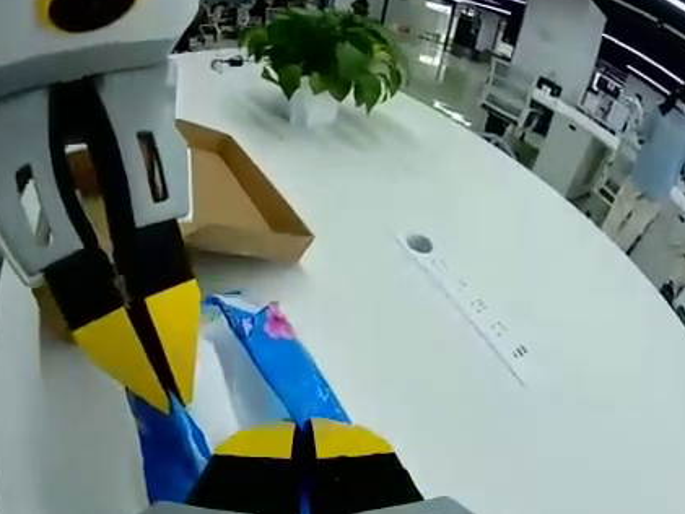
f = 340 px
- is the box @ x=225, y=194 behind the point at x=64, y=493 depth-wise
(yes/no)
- Yes
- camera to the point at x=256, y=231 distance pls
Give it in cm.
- Approx. 32.6 centimeters
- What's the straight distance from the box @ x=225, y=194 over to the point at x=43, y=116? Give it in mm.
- Approx. 380 millimeters
